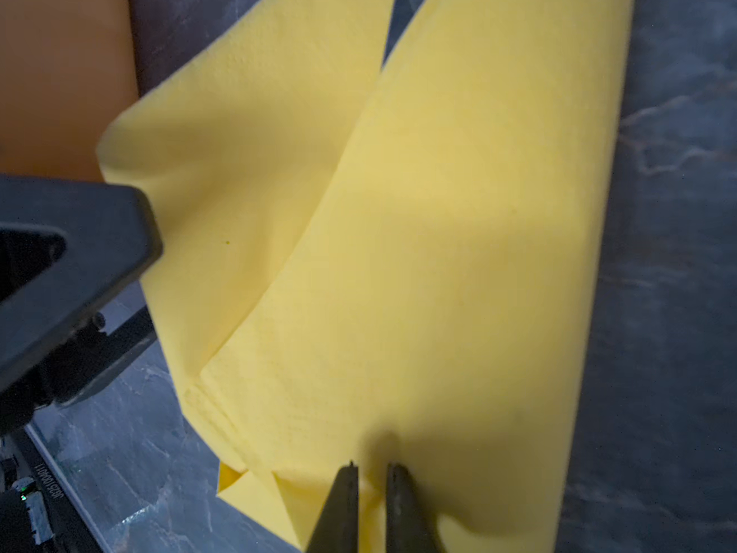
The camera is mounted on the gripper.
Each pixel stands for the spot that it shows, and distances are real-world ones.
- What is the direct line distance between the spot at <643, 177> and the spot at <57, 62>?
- 18.8 cm
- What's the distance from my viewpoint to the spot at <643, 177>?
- 6.7 cm
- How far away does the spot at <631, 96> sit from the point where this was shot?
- 6.7 cm
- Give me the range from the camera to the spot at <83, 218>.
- 7.8 cm
